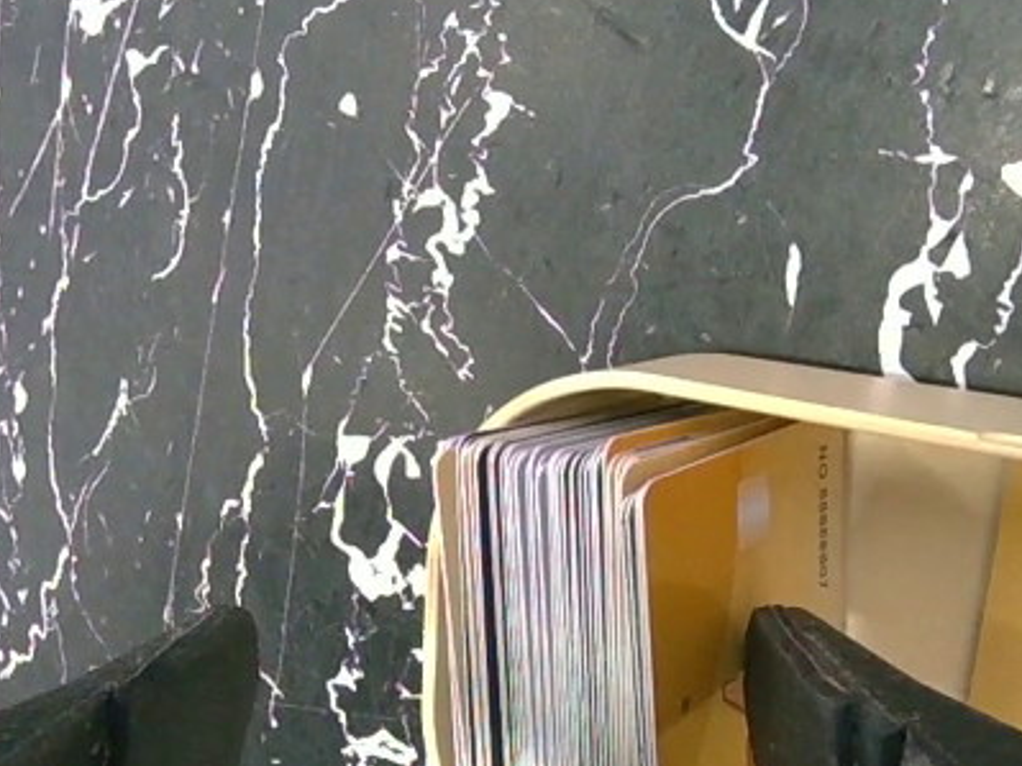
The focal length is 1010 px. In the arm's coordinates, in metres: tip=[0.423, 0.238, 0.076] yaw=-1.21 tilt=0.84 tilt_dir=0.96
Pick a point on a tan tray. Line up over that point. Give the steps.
Tan tray: pixel (928, 426)
Going straight down, the gripper lands at: (497, 620)
Gap right in the image ≈ 0.056 m
Gap up in the image ≈ 0.031 m
Image right, in the arm's axes = (cos(yaw), sin(yaw)) = (cos(-1.21), sin(-1.21)) = (0.353, -0.936)
Image up, in the arm's axes = (-sin(yaw), cos(yaw)) = (0.936, 0.353)
Move = gap right × image right + gap up × image up = 0.056 × (0.353, -0.936) + 0.031 × (0.936, 0.353) = (0.049, -0.041) m
New position = tip + move = (0.423, 0.238) + (0.049, -0.041) = (0.472, 0.197) m
Distance to move = √(0.049² + (-0.041)²) = 0.064 m
Lined up already (within 0.02 m)? 0.064 ≥ 0.02, so no
